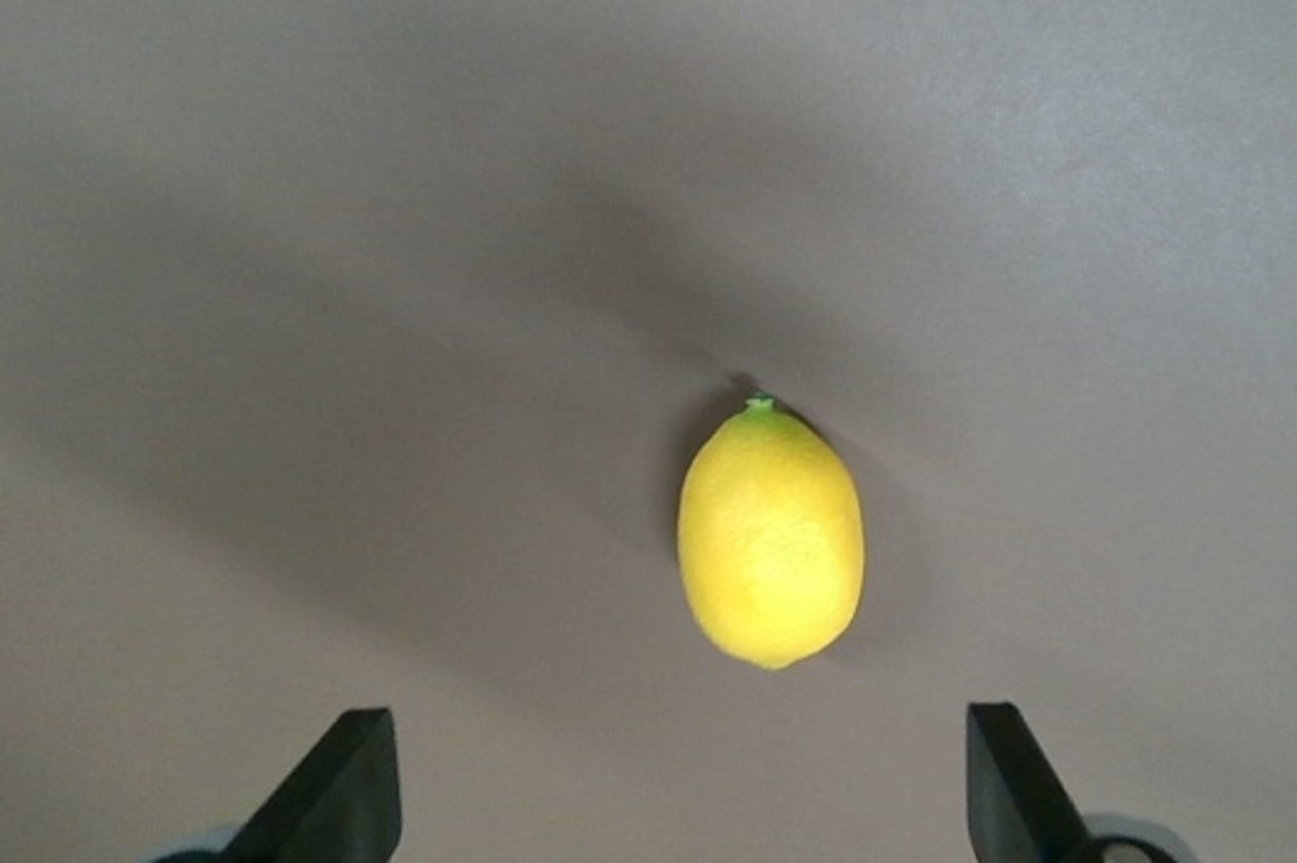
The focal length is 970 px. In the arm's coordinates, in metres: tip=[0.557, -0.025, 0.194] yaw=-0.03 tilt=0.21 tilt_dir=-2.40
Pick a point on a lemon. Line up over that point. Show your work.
Lemon: pixel (768, 525)
Going straight down, the gripper lands at: (781, 427)
Gap right in the image ≈ -0.001 m
Gap up in the image ≈ -0.024 m
Image right, in the arm's axes = (cos(yaw), sin(yaw)) = (cos(-0.03), sin(-0.03)) = (1.000, -0.030)
Image up, in the arm's axes = (-sin(yaw), cos(yaw)) = (0.030, 1.000)
Move = gap right * image right + gap up * image up = -0.001 * (1.000, -0.030) + (-0.024) * (0.030, 1.000) = (-0.002, -0.024) m
Target = tip + move = (0.557, -0.025) + (-0.002, -0.024) = (0.555, -0.049) m
Length of the move = sqrt((-0.002)^2 + (-0.024)^2) = 0.024 m
Lined up before moving (within 0.02 m)? 0.024 >= 0.02, so no
